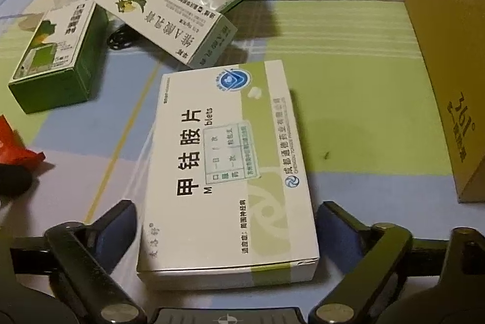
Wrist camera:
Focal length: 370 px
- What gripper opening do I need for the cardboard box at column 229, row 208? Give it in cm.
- 6.2 cm.
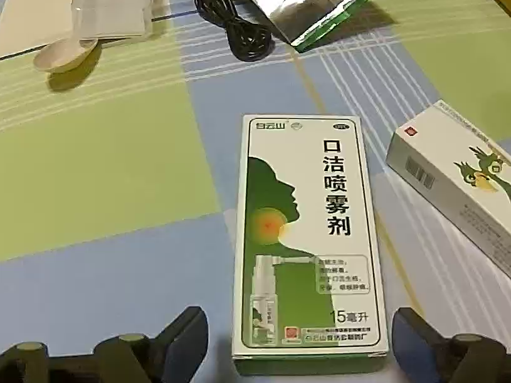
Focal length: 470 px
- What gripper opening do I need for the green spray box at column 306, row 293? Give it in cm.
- 5.6 cm.
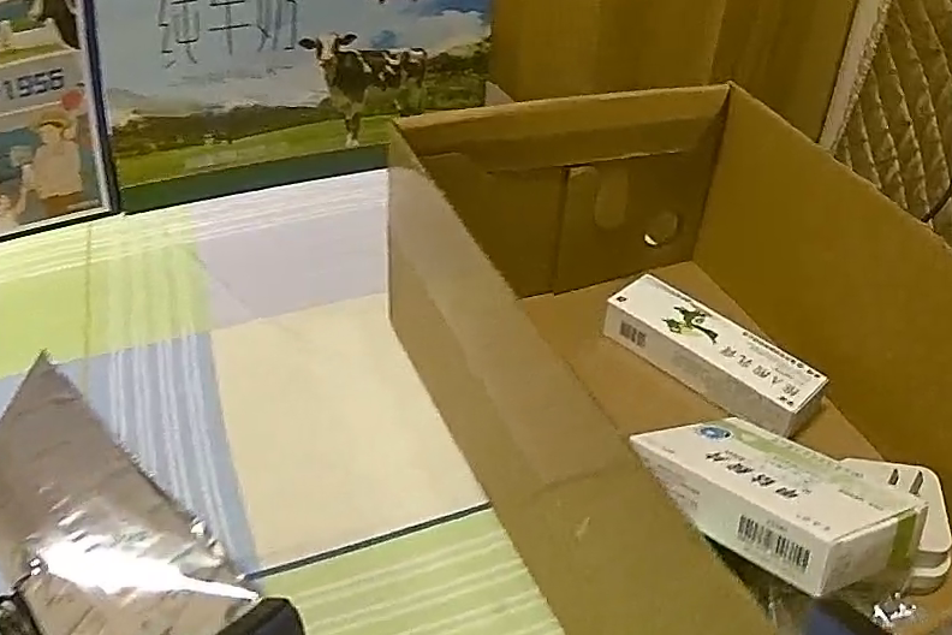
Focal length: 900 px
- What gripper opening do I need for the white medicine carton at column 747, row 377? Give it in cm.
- 4.5 cm.
